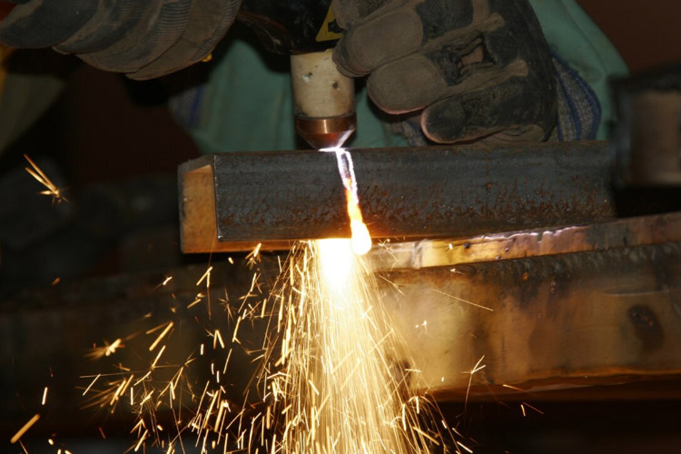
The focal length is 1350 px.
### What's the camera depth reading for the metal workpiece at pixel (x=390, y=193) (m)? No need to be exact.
0.82m

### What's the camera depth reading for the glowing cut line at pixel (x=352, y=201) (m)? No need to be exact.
0.80m

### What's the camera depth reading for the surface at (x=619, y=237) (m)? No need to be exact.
0.80m

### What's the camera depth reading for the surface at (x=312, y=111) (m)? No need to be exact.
0.85m

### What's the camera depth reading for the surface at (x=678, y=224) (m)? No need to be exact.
0.77m

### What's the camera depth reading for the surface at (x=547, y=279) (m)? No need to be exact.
0.77m

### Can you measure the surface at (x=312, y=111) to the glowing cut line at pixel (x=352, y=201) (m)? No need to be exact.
0.08m

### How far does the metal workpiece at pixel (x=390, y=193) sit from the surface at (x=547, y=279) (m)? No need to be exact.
0.11m

